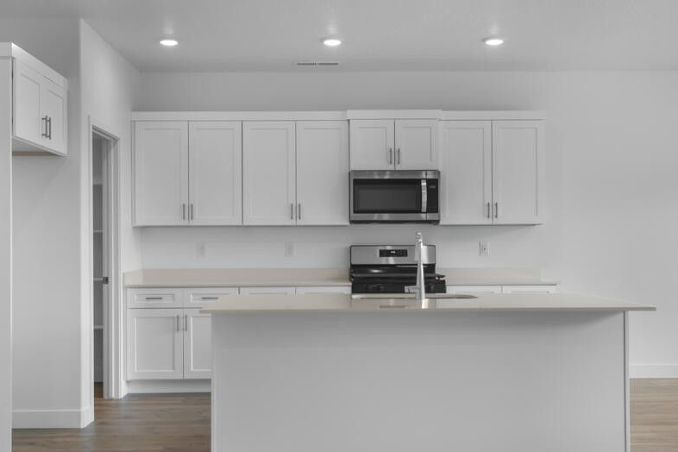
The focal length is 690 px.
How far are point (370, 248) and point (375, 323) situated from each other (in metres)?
2.34

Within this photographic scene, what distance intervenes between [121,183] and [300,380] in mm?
2628

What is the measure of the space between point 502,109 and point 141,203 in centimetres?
307

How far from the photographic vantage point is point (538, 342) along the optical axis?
3.39 meters

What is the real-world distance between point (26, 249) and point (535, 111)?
388 cm

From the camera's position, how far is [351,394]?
133 inches

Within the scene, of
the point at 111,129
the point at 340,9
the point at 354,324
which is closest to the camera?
the point at 354,324

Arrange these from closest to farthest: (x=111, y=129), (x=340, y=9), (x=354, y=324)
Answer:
(x=354, y=324), (x=340, y=9), (x=111, y=129)

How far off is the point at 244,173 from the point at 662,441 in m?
3.45

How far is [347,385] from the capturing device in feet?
11.0

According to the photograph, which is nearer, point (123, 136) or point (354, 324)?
point (354, 324)

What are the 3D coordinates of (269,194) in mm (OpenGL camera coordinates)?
(-554, 250, -5513)

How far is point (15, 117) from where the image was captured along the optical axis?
351cm

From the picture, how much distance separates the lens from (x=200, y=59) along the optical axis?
5.43 metres

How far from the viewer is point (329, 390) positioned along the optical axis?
11.0 feet

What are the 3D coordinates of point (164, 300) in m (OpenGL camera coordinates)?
(-1.32, -0.57, -5.22)

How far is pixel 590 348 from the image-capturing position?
3391mm

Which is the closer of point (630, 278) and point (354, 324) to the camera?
point (354, 324)

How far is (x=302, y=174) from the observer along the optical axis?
5.53m

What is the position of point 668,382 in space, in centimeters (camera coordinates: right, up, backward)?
(264, -126, -555)

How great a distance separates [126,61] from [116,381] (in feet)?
8.05

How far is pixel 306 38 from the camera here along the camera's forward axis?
4833 millimetres

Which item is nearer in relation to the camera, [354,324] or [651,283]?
[354,324]
